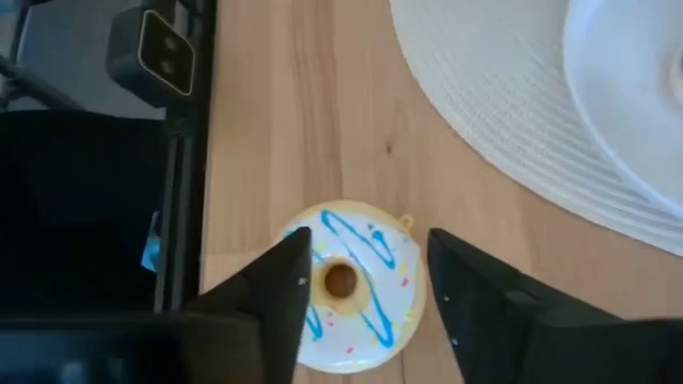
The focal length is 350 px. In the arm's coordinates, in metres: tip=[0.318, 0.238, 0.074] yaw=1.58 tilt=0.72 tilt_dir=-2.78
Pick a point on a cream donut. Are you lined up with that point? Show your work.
Cream donut: pixel (351, 288)
Spot straight below the gripper: (399, 265)
Error right in the picture ≈ -0.024 m
Error up in the picture ≈ -0.010 m
Picture right, in the arm's axes = (cos(yaw), sin(yaw)) = (cos(1.58), sin(1.58)) = (-0.009, 1.000)
Picture up, in the arm's axes = (-sin(yaw), cos(yaw)) = (-1.000, -0.009)
Move = error right · picture right + error up · picture up = -0.024 · (-0.009, 1.000) + (-0.010) · (-1.000, -0.009) = (0.010, -0.024) m
New position = tip + move = (0.318, 0.238) + (0.010, -0.024) = (0.328, 0.214) m
Length of the move = √(0.010² + (-0.024)²) = 0.026 m
Lined up (within 0.02 m)? 0.026 ≥ 0.02, so no
